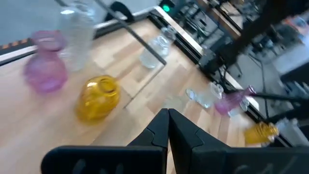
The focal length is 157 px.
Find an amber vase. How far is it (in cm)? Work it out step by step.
Location: (99, 97)
Opposite edges: (81, 93), (115, 106)
Span in the image = sqrt((115 - 81)^2 + (106 - 93)^2) = 36 px
Physical span ≈ 5.7 cm
Distance = focal length * physical span / span in the image = 157 * 5.7 / 36 = 24.9 cm
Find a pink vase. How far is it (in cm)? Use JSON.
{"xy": [46, 74], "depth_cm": 23.1}
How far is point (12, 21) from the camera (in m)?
1.246
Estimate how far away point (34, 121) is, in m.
0.242
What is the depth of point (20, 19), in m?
1.294
